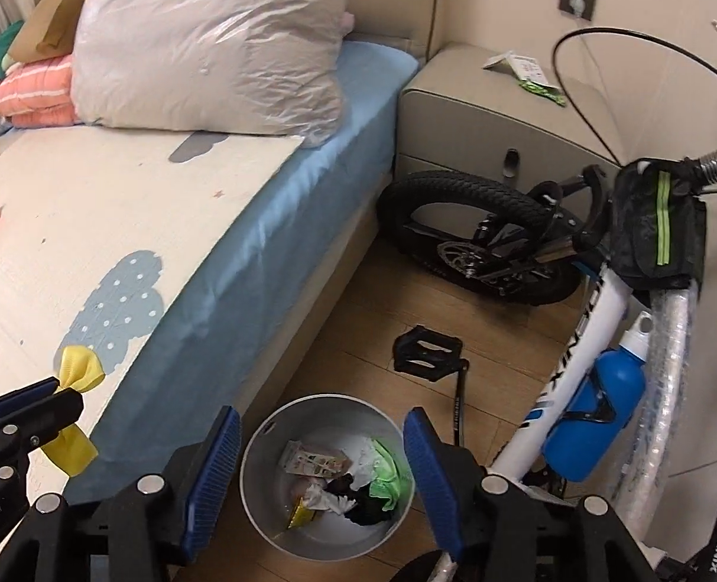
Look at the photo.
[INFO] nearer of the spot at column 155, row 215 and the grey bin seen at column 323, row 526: spot at column 155, row 215
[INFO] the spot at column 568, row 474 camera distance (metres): 0.303
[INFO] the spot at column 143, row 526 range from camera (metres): 0.053
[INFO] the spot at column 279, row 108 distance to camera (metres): 0.396
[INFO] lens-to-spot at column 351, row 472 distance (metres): 0.629
